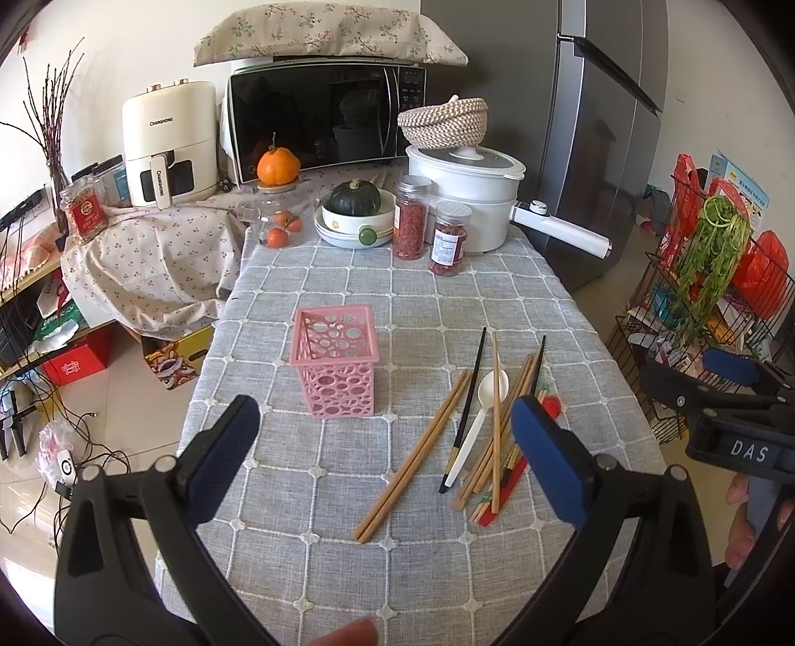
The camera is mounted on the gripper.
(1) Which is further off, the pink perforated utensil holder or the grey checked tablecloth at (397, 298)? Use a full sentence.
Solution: Between the pink perforated utensil holder and the grey checked tablecloth, the more distant from the lens is the grey checked tablecloth.
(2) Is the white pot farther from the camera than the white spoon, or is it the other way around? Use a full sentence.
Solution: As for the white pot and the white spoon, the farther away is the white pot.
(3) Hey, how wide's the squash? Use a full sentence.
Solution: To grasp the squash, the gripper must open about 102 mm.
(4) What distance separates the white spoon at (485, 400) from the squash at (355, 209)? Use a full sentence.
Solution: The distance from the white spoon to the squash is 392 mm.
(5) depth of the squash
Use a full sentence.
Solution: The distance between the lens and the squash is 533 mm.
